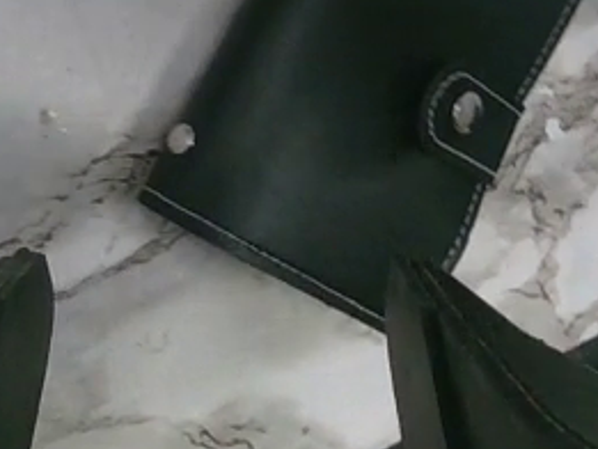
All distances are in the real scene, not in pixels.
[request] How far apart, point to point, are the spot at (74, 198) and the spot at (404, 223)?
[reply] 2.9 in
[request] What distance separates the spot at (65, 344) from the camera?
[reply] 7.6 in
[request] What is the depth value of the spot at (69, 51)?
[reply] 7.0 in
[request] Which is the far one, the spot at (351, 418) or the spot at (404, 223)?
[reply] the spot at (351, 418)
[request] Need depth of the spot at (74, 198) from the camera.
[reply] 7.3 in
